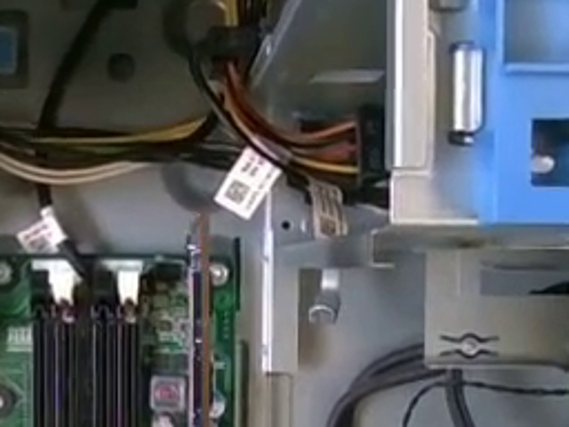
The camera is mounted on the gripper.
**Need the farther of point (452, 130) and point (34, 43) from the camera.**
Point (34, 43)

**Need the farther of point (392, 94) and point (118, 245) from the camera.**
Point (118, 245)

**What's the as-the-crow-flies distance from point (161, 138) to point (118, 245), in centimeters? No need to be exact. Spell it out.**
Four centimetres

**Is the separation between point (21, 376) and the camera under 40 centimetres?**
Yes

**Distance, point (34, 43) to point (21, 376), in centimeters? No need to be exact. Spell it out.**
Eleven centimetres

